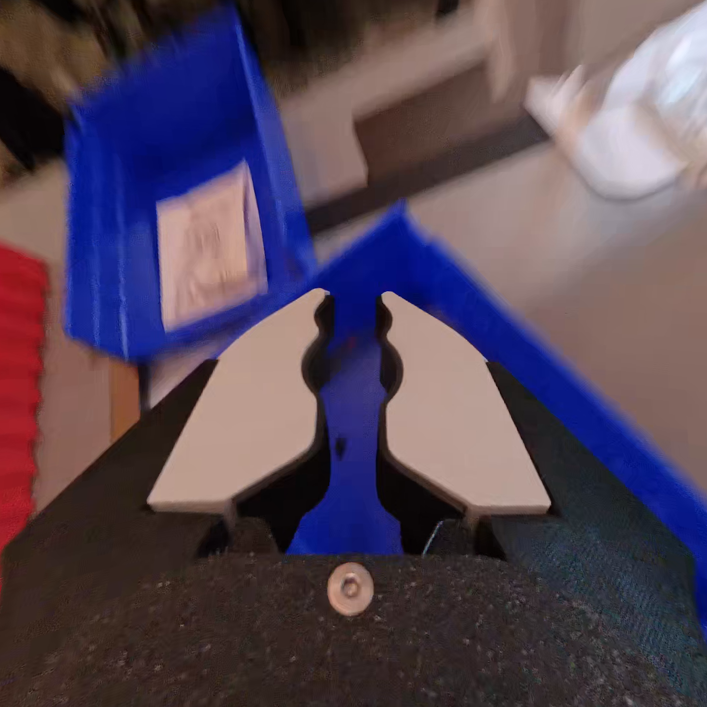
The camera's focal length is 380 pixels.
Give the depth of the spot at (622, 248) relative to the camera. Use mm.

Somewhere near 290 mm.

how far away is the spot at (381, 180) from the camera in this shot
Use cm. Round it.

Estimated at 38 cm.

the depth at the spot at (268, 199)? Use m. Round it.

The camera is 0.42 m from the spot at (268, 199).

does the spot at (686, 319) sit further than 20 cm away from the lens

Yes

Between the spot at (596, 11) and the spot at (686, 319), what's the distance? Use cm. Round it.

About 22 cm.

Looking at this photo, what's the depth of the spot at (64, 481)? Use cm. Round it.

That's 34 cm.

